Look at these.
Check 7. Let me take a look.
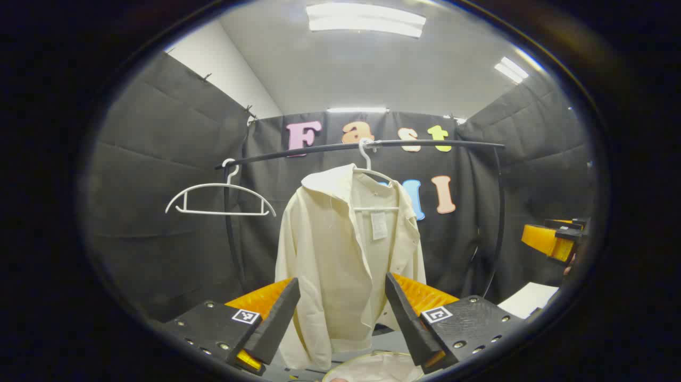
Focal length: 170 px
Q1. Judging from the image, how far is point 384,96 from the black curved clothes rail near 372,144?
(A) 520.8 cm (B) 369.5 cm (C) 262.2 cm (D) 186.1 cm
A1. C

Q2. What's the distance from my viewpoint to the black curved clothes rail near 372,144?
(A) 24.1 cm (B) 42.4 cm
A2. B

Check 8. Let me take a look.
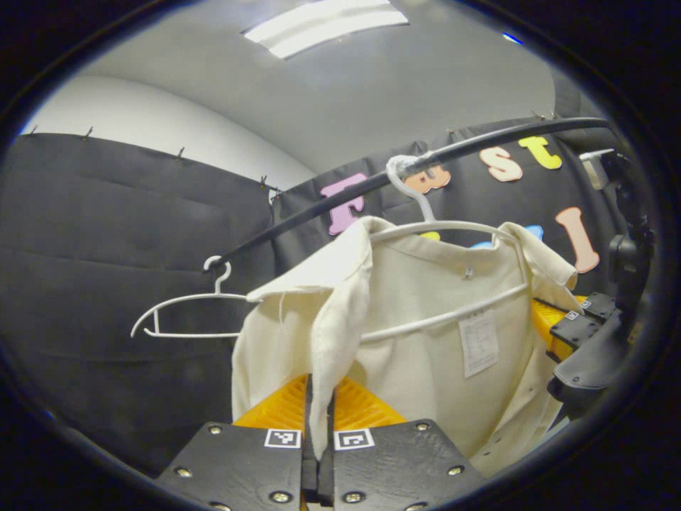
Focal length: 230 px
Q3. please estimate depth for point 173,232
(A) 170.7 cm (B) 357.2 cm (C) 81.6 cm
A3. C

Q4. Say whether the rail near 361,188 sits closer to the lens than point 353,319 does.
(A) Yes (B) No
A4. B

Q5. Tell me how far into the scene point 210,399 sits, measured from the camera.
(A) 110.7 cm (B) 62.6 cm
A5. B

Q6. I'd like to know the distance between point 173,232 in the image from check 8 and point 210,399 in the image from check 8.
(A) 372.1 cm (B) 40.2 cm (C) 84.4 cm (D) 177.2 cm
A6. C

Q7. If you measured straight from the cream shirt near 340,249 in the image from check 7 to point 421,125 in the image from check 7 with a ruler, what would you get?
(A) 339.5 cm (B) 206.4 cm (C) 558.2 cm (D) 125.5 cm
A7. D

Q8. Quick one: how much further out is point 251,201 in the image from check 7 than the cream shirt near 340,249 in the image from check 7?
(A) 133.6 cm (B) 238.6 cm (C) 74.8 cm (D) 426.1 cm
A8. C

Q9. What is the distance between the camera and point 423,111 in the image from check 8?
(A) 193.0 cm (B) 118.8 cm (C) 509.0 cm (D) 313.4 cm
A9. A

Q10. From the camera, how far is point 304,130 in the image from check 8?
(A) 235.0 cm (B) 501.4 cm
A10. A

